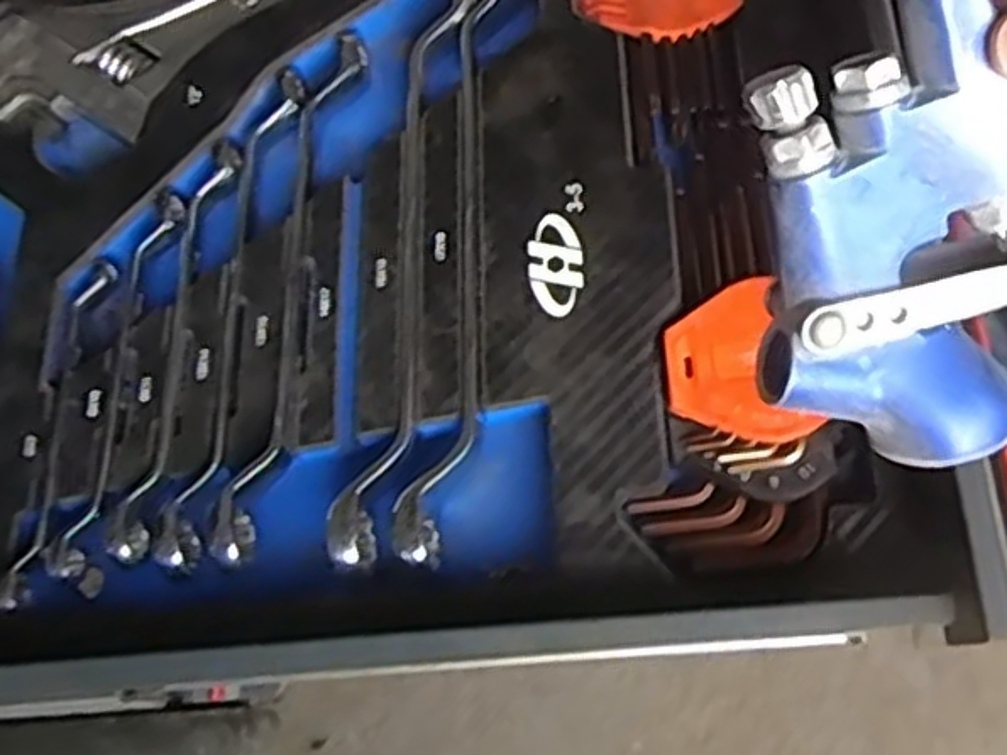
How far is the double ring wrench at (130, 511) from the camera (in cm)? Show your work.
Edge pixels: (221, 142), (121, 563)
Physical size across the line of sight ≈ 15.5 cm
Apparent size = √((221 − 121)² + (563 − 142)²) = 433 px
Focal length ≈ 990 px
Depth = focal length × physical size / apparent size = 990 × 15.5 / 433 = 35.4 cm
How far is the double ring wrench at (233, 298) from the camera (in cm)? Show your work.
Edge pixels: (287, 68), (175, 570)
Physical size across the line of sight ≈ 18.8 cm
Apparent size = √((287 − 175)² + (570 − 68)²) = 514 px
Depth = focal length × physical size / apparent size = 990 × 18.8 / 514 = 36.2 cm
